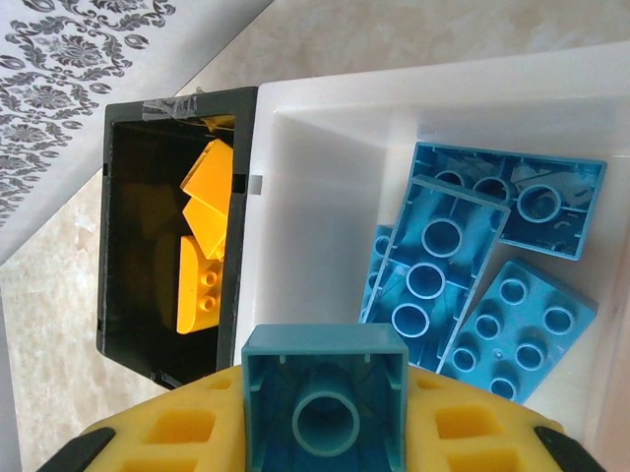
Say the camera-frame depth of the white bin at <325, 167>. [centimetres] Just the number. 15.2
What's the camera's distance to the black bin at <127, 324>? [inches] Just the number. 9.0
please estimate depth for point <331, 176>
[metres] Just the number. 0.157
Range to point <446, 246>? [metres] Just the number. 0.130
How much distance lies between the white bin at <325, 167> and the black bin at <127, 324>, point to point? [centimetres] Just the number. 16.0
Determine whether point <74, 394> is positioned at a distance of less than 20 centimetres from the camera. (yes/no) no
